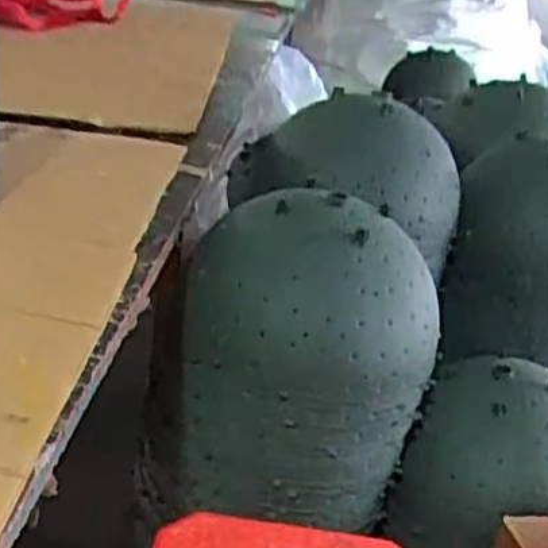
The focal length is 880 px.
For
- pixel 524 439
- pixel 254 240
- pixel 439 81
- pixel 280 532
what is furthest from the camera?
pixel 439 81

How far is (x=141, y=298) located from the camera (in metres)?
0.792

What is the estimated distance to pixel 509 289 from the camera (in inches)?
50.32

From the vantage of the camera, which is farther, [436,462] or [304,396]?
[436,462]

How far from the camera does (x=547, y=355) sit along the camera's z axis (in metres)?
1.346

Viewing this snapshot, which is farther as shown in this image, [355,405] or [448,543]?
[448,543]

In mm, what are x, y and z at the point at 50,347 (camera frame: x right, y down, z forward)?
(-169, 56, 658)

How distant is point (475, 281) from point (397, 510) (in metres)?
0.359

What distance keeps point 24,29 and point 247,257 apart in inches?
58.30

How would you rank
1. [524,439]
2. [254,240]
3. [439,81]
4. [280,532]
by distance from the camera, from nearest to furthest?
[280,532] → [254,240] → [524,439] → [439,81]

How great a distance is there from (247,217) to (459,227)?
365 millimetres

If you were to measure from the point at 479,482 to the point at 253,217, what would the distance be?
423 millimetres

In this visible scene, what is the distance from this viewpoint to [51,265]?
786 mm

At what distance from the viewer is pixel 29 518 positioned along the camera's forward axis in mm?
508

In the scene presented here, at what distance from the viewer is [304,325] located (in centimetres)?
90.9

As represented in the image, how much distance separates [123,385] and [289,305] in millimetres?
304

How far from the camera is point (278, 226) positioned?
98.5 cm

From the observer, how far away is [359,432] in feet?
3.178

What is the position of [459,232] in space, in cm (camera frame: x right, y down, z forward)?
(25.9, -5.7, 125.3)

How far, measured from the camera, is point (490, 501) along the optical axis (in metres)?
1.077

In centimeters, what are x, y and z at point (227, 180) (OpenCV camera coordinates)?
(-12.7, -25.4, 240.1)

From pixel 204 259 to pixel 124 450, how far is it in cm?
31.1
